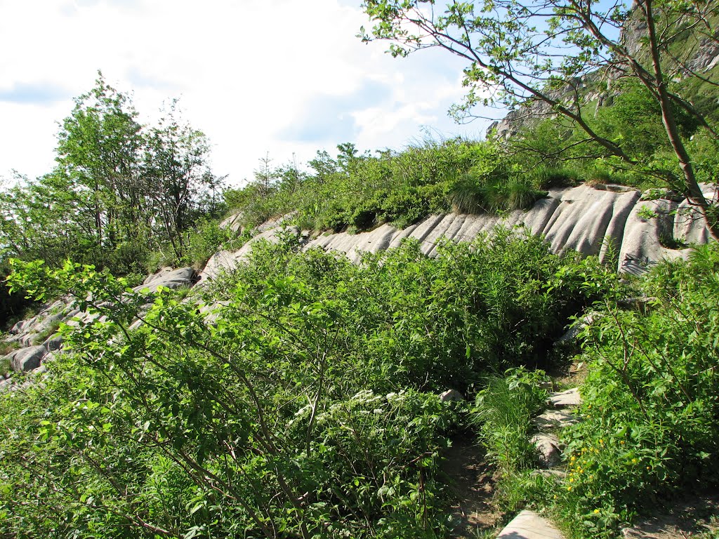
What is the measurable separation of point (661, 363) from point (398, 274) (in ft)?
10.4

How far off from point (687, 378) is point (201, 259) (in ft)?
50.9

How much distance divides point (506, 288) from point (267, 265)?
4.26 metres

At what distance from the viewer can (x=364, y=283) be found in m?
5.60

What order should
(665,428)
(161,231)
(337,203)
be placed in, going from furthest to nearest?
(161,231) > (337,203) > (665,428)

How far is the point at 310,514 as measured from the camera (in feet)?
9.36

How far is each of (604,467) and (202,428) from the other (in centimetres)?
251

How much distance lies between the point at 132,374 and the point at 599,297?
16.7 ft

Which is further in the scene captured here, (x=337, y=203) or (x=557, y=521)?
(x=337, y=203)

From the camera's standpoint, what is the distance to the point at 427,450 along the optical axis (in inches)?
140

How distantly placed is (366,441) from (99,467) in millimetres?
2229

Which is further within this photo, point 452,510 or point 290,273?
point 290,273

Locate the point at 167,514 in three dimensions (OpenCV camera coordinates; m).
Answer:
(-1.46, 1.87, 3.43)

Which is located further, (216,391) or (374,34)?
(374,34)

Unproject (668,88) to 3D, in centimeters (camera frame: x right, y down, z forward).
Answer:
(336, -197, 488)

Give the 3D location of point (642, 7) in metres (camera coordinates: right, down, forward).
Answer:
(2.69, -2.49, 4.26)

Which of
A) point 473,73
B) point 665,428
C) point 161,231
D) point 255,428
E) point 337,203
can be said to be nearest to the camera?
point 665,428

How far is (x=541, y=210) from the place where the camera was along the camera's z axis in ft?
24.2

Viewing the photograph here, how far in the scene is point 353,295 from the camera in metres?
5.60

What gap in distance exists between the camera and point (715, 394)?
2.75 meters

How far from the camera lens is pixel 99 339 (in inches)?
114

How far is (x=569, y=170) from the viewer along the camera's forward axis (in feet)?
25.6

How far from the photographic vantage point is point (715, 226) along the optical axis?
166 inches
